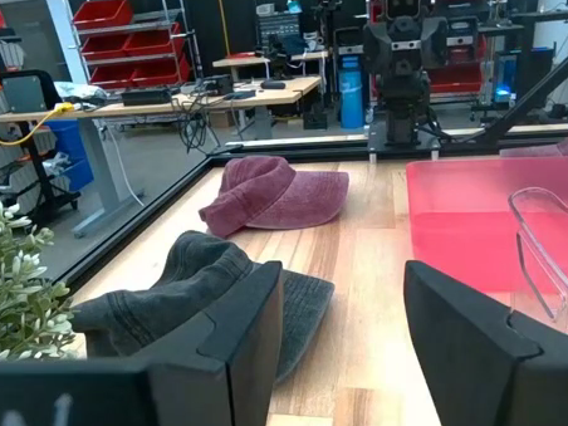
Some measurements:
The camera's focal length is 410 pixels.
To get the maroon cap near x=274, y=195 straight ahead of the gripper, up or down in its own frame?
In the gripper's frame, the vertical direction toward the maroon cap near x=274, y=195 is down.
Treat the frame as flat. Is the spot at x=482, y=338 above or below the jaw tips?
The spot at x=482, y=338 appears below the jaw tips in the frame.
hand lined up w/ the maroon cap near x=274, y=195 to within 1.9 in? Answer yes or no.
No
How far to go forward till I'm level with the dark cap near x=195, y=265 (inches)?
About 9.1 in, forward only.
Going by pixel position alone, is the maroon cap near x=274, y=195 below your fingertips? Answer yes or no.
No.
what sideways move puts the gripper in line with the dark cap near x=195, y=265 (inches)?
Roughly 4.5 in left for the dark cap near x=195, y=265.
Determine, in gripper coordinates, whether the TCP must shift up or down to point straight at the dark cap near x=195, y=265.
In gripper coordinates, the vertical direction toward the dark cap near x=195, y=265 is down.
